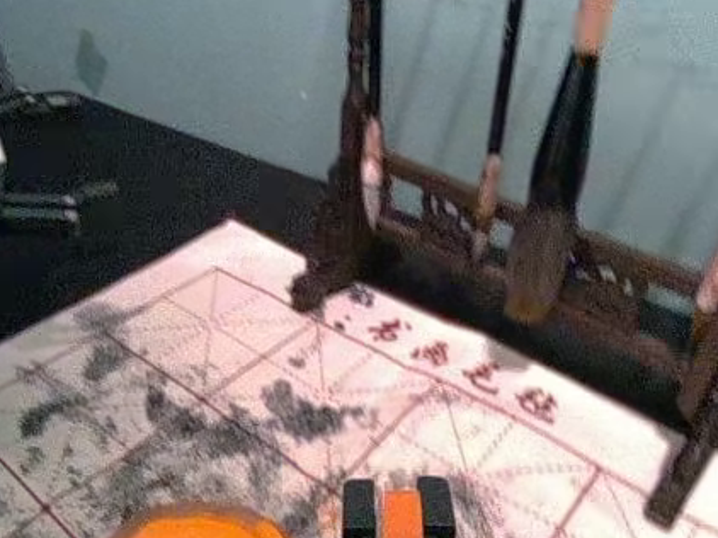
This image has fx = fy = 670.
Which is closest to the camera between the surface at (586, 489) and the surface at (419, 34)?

the surface at (586, 489)

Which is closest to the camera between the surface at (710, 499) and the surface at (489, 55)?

the surface at (710, 499)

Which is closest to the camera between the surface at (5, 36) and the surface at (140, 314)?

the surface at (140, 314)

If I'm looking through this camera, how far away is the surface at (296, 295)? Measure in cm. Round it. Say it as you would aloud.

forty-five centimetres

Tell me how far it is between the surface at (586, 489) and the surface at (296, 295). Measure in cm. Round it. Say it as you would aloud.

twenty-two centimetres

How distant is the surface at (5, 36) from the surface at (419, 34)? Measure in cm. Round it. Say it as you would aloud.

sixty-three centimetres

